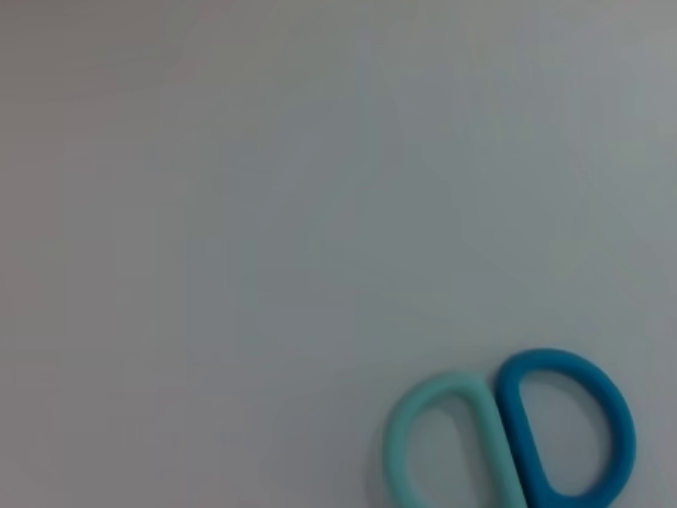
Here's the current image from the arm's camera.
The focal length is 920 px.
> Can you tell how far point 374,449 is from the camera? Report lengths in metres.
0.194 metres or so.
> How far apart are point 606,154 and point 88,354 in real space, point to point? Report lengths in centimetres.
Straight line: 12.4 centimetres.
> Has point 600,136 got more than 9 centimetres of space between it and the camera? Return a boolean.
True
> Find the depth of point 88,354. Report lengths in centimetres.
Approximately 19.5 centimetres.
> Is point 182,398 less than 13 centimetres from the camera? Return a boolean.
False
